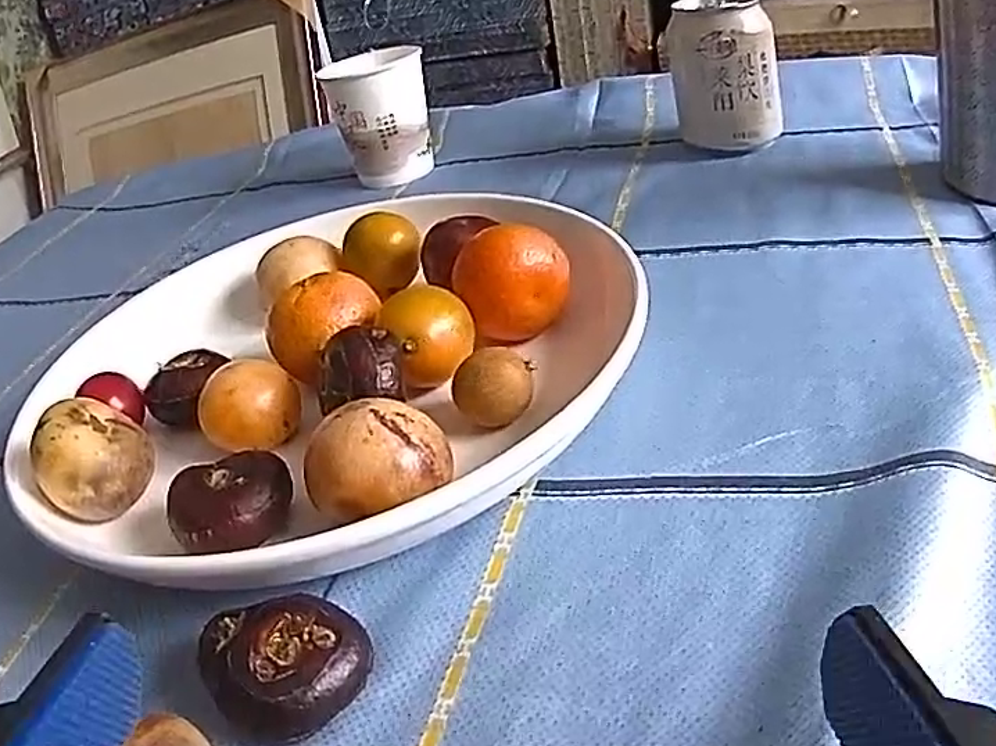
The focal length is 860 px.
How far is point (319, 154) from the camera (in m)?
0.64
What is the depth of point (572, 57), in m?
1.35
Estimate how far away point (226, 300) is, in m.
0.41
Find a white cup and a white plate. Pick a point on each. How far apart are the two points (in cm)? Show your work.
White cup: pixel (375, 93), depth ≈ 52.6 cm
White plate: pixel (212, 305), depth ≈ 40.7 cm
Offset across the image ≈ 16.0 cm
Depth offset = 52.6 - 40.7 = 11.9 cm
Straight-line distance = √(offset across the image² + depth offset²) = √(16.0² + 11.9²) = 19.9 cm
